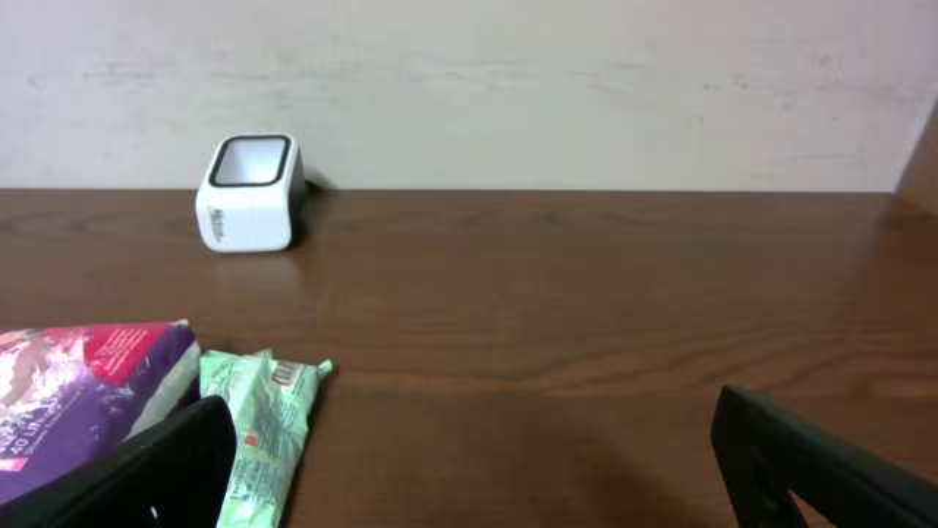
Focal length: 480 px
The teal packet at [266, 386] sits 9 inches from the gripper's fingertips.
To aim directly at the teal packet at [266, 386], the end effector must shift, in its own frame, down.
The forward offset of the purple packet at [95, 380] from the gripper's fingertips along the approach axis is 5 inches.
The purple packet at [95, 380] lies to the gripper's left.
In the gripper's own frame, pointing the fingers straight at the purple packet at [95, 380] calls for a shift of 8 inches left and 4 inches down.
